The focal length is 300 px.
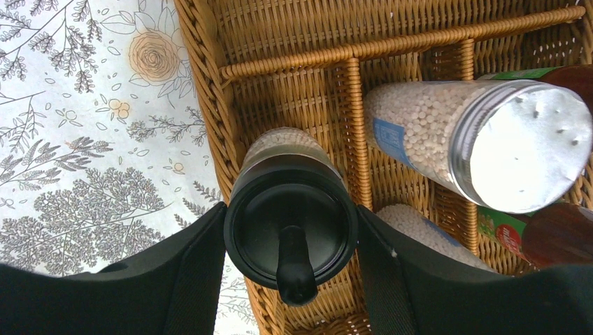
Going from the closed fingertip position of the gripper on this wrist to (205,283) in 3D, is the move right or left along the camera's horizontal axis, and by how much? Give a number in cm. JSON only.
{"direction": "left", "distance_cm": 2.9}

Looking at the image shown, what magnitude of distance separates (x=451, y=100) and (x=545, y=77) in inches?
3.67

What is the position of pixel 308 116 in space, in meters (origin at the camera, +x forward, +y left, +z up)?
(0.262, -0.009, 0.047)

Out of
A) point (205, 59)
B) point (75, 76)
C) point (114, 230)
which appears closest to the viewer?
point (205, 59)

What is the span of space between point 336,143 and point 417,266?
0.200m

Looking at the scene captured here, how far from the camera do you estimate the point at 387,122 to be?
0.650ft

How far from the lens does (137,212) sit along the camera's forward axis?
0.274 meters

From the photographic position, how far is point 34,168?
25.4 cm

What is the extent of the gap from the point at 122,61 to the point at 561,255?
1.138 feet

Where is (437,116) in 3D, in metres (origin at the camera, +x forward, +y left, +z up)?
(0.149, -0.069, 0.027)

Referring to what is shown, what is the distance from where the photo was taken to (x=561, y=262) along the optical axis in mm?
192

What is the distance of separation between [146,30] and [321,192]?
208 millimetres

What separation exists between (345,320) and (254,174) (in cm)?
24.7

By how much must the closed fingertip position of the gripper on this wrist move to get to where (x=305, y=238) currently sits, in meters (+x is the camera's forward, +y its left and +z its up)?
(-0.016, -0.006, -0.011)

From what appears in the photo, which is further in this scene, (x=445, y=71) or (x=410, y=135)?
(x=445, y=71)

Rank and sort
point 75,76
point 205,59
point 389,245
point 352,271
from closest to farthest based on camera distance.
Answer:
point 389,245 < point 205,59 < point 75,76 < point 352,271

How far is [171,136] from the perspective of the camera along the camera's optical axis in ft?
0.853

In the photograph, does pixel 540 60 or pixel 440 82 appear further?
pixel 540 60

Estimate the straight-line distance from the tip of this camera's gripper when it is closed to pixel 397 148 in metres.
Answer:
0.084

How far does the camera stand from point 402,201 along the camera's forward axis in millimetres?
294

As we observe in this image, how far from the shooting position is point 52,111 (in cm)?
24.4

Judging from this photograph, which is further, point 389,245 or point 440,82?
point 440,82

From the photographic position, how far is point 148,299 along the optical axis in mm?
62

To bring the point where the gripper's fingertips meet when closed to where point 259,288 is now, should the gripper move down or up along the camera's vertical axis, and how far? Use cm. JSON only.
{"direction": "down", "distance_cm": 7.6}

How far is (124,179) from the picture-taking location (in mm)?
265

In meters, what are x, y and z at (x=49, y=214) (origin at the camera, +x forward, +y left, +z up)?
(0.266, 0.222, -0.039)

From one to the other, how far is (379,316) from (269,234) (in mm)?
54
